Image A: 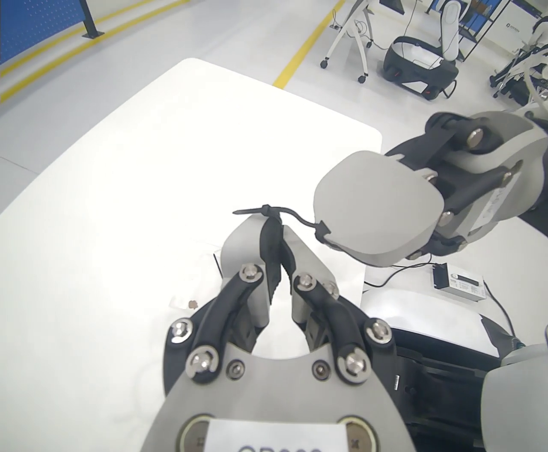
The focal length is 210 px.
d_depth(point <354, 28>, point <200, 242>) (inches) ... 61.5
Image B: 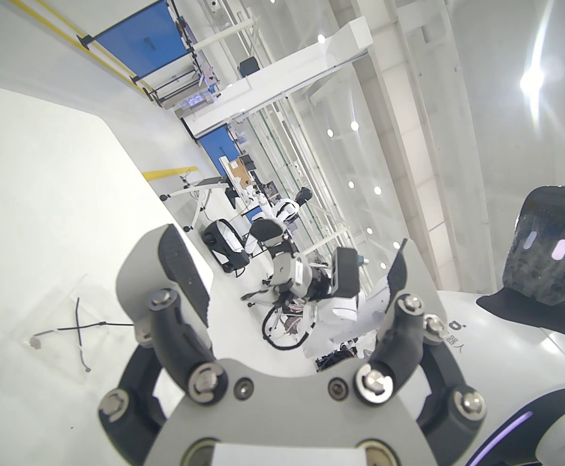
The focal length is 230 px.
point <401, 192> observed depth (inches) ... 187.2
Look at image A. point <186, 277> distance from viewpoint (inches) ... 11.9
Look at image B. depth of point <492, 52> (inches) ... 82.3
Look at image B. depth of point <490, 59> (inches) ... 84.4
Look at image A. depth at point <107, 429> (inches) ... 8.1
